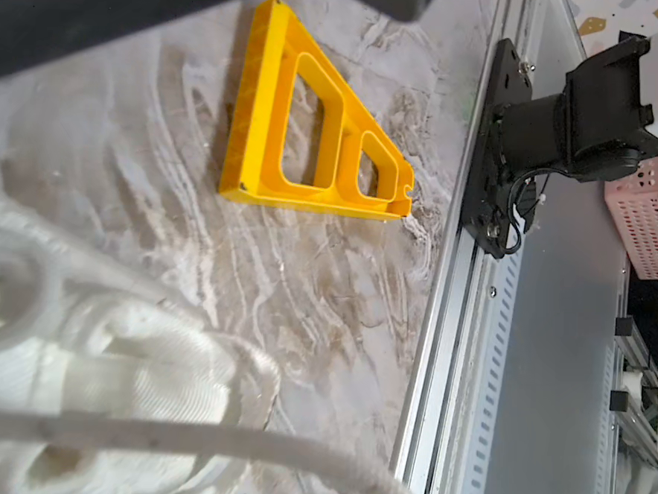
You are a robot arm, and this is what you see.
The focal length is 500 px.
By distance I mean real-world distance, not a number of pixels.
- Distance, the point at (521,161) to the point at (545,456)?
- around 297 millimeters
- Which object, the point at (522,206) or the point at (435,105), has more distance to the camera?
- the point at (522,206)
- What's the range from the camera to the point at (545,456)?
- around 491 millimeters
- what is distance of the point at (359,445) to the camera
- around 297 millimeters
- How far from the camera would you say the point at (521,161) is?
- around 416 millimeters
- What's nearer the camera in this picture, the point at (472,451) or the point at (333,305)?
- the point at (333,305)
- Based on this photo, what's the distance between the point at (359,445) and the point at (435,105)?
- around 238 millimeters
